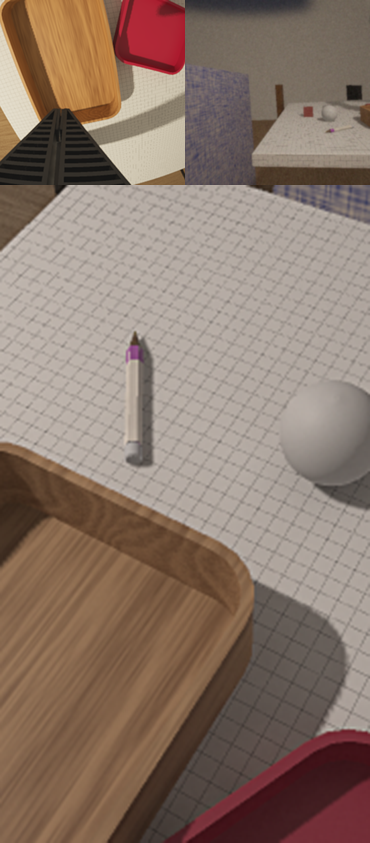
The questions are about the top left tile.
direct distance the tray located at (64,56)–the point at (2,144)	186cm
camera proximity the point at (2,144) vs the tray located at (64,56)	The tray located at (64,56)
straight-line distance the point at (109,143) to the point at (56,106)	19cm
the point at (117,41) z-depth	29cm
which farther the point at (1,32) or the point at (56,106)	The point at (56,106)
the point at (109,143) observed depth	45cm
